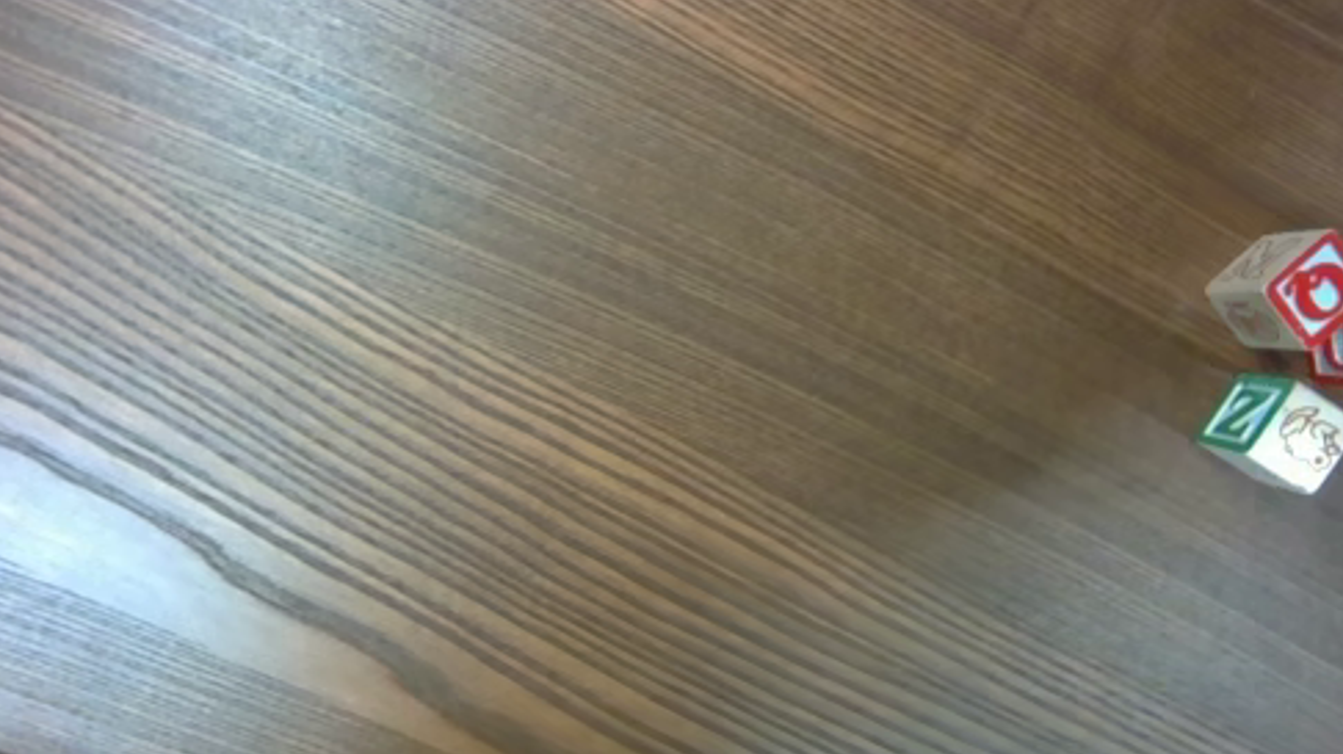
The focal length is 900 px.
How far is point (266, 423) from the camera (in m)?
0.323
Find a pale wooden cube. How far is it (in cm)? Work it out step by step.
Position in the image: (1278, 432)
Endpoints: (1252, 473), (1309, 388)
Span in the image = √((1309 − 1252)² + (473 − 388)²) = 102 px
Physical span ≈ 3.4 cm
Distance from the camera = focal length × physical span / span in the image = 900 × 3.4 / 102 = 30.0 cm
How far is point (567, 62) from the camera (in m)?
0.301
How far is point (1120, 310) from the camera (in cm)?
32.5
